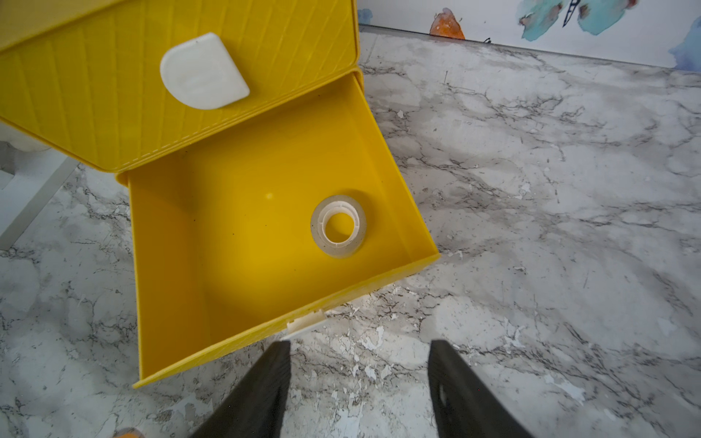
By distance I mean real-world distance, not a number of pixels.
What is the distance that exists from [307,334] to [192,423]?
5.36 inches

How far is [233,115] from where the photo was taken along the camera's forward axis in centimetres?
16.7

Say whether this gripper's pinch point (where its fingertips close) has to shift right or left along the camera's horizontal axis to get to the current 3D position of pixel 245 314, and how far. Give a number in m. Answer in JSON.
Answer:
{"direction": "left", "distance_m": 0.087}

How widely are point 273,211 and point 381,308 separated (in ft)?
0.474

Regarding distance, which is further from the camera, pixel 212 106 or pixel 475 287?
pixel 475 287

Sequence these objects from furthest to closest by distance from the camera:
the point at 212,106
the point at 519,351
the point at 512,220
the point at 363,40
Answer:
the point at 363,40 → the point at 512,220 → the point at 519,351 → the point at 212,106

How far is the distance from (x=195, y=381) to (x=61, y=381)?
159mm

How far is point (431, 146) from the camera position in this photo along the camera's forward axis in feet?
1.052

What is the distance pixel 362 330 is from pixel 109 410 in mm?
275

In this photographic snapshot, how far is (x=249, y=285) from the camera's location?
0.205 metres

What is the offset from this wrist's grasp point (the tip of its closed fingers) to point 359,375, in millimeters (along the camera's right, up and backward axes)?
(7, -94, -146)

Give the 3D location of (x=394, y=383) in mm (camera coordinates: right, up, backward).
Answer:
(40, -148, -236)

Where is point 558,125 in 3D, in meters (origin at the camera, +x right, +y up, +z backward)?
(0.261, 0.109, -0.311)

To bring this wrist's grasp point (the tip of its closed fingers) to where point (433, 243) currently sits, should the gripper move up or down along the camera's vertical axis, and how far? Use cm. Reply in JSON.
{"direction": "up", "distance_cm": 3.6}

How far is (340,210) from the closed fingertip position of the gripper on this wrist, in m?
0.125

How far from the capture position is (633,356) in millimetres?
222

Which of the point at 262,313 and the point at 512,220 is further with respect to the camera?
the point at 512,220

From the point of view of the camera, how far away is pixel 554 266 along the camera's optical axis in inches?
10.06

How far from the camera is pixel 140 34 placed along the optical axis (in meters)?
0.113

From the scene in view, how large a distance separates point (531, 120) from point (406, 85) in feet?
0.561

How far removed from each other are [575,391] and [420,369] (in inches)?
5.31

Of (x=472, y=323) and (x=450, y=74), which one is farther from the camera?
(x=450, y=74)

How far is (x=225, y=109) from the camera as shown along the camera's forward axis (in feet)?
0.528

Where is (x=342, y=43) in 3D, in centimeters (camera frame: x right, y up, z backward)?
(-0.6, 10.5, -15.9)

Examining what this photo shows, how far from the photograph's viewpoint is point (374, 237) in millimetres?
206

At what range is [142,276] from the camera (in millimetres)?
159

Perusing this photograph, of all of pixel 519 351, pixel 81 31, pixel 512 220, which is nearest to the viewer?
pixel 81 31
